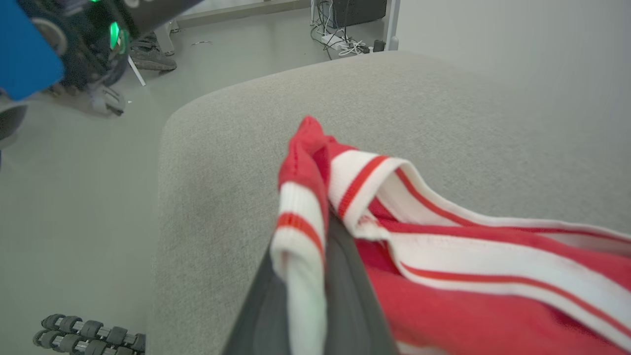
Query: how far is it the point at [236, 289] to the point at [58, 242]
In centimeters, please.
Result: ~86.6 centimeters
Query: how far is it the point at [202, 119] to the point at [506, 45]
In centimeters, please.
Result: ~69.9 centimeters
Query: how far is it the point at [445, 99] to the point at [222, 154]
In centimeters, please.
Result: ~27.7 centimeters
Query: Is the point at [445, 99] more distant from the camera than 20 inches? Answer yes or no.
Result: No
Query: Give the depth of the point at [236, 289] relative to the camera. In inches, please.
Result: ~6.1 inches
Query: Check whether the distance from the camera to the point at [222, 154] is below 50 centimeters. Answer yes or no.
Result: Yes
